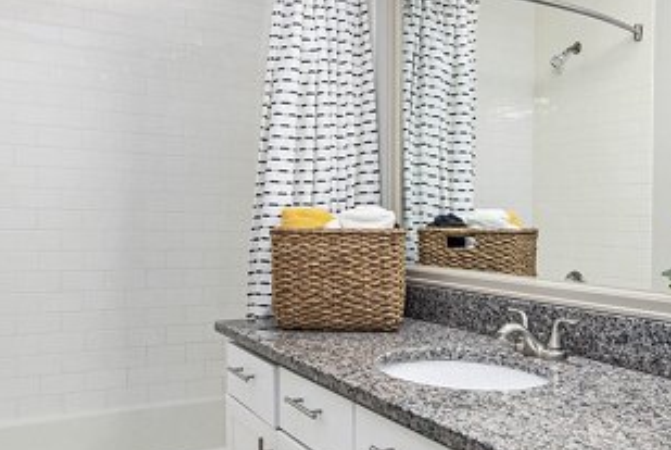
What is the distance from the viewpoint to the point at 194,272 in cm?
301

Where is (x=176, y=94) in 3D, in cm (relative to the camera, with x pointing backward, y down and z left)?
(-297, -55, 65)

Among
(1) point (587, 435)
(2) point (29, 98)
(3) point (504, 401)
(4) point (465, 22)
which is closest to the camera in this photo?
(1) point (587, 435)

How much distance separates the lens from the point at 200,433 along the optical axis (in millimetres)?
2984

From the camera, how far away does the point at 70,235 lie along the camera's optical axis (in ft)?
9.26

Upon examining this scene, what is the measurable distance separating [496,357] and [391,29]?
1180mm

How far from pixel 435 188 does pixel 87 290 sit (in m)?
1.55

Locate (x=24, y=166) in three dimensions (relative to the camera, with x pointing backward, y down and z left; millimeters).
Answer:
(-2752, -223, 1154)

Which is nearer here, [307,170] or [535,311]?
[535,311]

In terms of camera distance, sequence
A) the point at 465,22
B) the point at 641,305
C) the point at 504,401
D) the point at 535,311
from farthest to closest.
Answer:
the point at 465,22 → the point at 535,311 → the point at 641,305 → the point at 504,401

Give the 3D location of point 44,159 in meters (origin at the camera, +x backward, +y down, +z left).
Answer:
(-2.78, -0.25, 1.10)

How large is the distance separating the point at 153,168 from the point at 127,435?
109 cm

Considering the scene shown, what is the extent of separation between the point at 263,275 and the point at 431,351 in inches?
28.3

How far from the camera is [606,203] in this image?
1.44 m

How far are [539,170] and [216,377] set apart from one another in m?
1.93

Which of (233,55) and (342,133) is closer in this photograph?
(342,133)

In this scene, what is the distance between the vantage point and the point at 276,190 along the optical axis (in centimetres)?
216

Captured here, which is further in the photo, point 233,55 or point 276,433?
point 233,55

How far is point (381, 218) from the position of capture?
1860 mm

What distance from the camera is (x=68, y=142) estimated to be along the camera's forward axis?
9.23 ft

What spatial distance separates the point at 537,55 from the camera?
164 centimetres

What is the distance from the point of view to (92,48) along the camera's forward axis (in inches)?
112

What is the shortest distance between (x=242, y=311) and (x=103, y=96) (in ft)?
3.45
